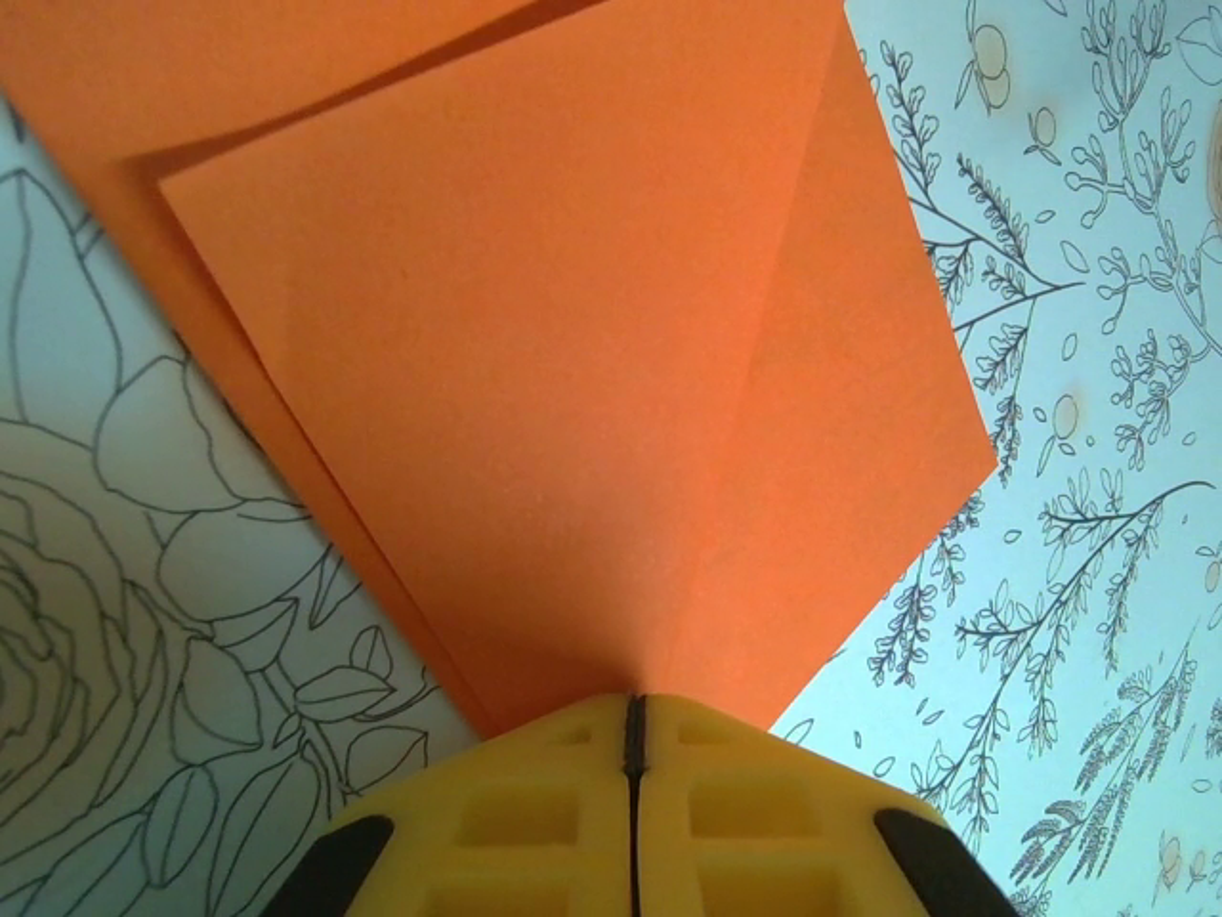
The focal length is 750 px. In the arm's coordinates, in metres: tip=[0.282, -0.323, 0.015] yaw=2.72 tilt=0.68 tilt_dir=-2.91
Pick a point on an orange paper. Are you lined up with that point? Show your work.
Orange paper: pixel (579, 287)
Spot straight below the gripper: (631, 732)
Gap right in the image ~ -0.009 m
Gap up in the image ~ 0.054 m
Image right, in the arm's axes = (cos(yaw), sin(yaw)) = (cos(2.72), sin(2.72)) = (-0.912, 0.409)
Image up, in the arm's axes = (-sin(yaw), cos(yaw)) = (-0.409, -0.912)
Move = gap right * image right + gap up * image up = -0.009 * (-0.912, 0.409) + 0.054 * (-0.409, -0.912) = (-0.014, -0.053) m
Target = tip + move = (0.282, -0.323) + (-0.014, -0.053) = (0.268, -0.376) m
Distance to move = sqrt((-0.014)**2 + (-0.053)**2) = 0.055 m
Lined up (within 0.02 m)? 0.055 >= 0.02, so no
